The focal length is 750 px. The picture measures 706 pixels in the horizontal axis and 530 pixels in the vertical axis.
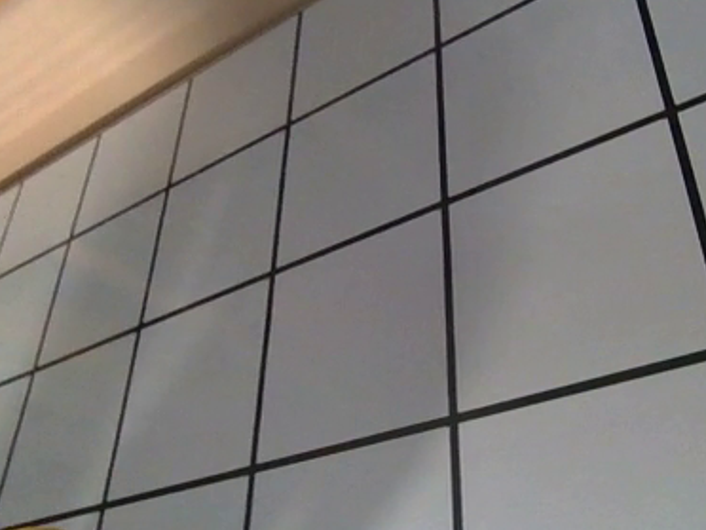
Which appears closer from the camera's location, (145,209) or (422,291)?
(422,291)

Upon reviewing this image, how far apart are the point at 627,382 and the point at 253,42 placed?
0.362m

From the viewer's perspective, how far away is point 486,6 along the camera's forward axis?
37.3 cm

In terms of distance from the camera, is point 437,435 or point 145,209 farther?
point 145,209

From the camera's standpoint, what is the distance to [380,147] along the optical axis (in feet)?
1.219

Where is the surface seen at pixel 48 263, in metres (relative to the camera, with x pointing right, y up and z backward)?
(-0.212, 0.001, -0.541)

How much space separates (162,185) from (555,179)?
0.281m

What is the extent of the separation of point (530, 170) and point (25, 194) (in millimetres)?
462

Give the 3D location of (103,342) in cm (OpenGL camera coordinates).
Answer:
(-14.4, -4.5, -44.5)

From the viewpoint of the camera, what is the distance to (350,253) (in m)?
0.349

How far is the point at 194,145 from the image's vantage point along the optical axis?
48.8cm

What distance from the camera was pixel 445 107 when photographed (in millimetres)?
357

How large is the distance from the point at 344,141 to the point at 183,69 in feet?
0.751

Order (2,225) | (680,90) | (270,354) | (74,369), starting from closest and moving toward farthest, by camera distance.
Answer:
(680,90) → (270,354) → (74,369) → (2,225)

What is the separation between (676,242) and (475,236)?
84 millimetres

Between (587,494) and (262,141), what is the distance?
28.6cm

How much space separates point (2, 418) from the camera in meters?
0.476

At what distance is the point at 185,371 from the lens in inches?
15.14

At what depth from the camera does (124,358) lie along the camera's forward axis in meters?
0.425

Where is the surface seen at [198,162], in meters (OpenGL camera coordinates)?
(-0.095, 0.063, -0.477)

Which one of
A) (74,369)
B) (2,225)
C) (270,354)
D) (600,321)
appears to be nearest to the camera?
(600,321)

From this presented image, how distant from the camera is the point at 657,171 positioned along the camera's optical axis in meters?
0.266
